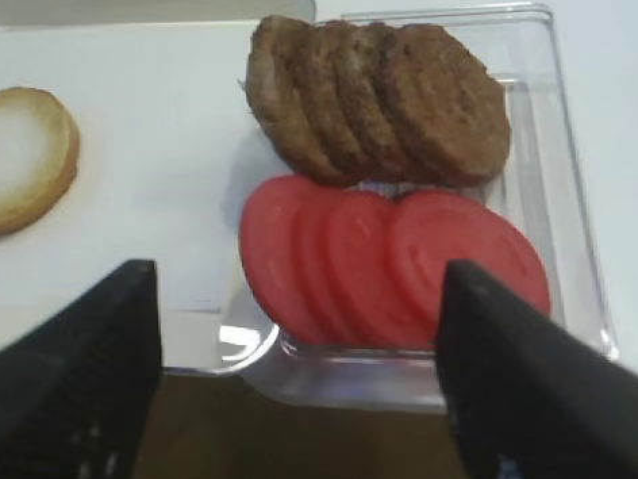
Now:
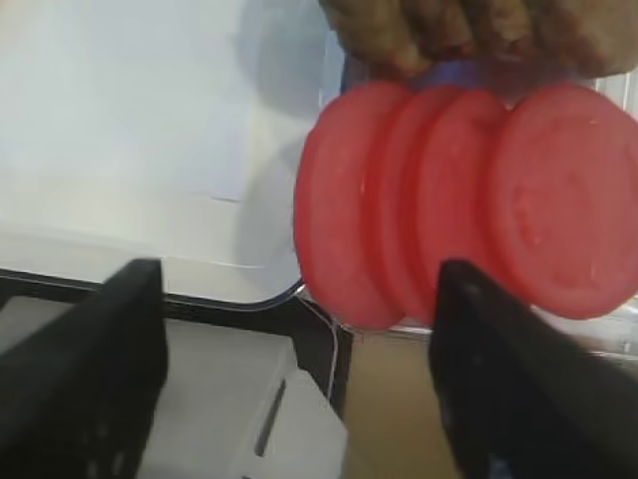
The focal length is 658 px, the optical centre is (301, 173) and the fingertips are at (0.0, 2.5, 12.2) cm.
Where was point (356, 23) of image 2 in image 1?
[278, 127]
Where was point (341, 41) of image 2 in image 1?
[273, 146]
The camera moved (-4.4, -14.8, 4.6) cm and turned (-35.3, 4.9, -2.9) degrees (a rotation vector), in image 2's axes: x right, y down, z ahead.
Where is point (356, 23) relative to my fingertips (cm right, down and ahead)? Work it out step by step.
In image 1: (278, 127)
Lens distortion: small
With the camera's turn undone = (278, 127) rotated by (35.3, -4.9, 2.9) degrees = (220, -372)
Disparity in y = -372 − 23 = -395 px
Pixels from centre = -372 − 173 = -545 px
Depth = (focal length × move down − pixels from centre × move ahead) ÷ disparity = (658 × (-14.8) − (-545) × 4.6) ÷ (-395) = (-9738.4 − (-2507)) ÷ (-395) = -7231.4 ÷ (-395) = 18.3 cm
Right of the camera = (x − centre x) × depth ÷ focal length = (356 − 301) × 18.3 ÷ 658 = 1.5 cm
Down from the camera = (y − centre y) × depth ÷ focal length = (23 − 173) × 18.3 ÷ 658 = -4.2 cm
Offset = (right, down, depth) − fingertips = (1.5, -4.2, 18.3) − (0.0, 2.5, 12.2) = (1.5, -6.7, 6.1) cm
Would the fingertips close on that exact spot? no
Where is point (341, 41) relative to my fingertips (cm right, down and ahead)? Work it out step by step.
In image 1: (273, 146)
Lens distortion: small
With the camera's turn undone = (273, 146) rotated by (35.3, -4.9, 2.9) degrees = (214, -341)
Disparity in y = -341 − 41 = -382 px
Pixels from centre = -341 − 173 = -514 px
Depth = (focal length × move down − pixels from centre × move ahead) ÷ disparity = (658 × (-14.8) − (-514) × 4.6) ÷ (-382) = (-9738.4 − (-2364.4)) ÷ (-382) = -7374 ÷ (-382) = 19.3 cm
Right of the camera = (x − centre x) × depth ÷ focal length = (341 − 301) × 19.3 ÷ 658 = 1.2 cm
Down from the camera = (y − centre y) × depth ÷ focal length = (41 − 173) × 19.3 ÷ 658 = -3.9 cm
Offset = (right, down, depth) − fingertips = (1.2, -3.9, 19.3) − (0.0, 2.5, 12.2) = (1.2, -6.4, 7.1) cm
Would the fingertips close on that exact spot? no
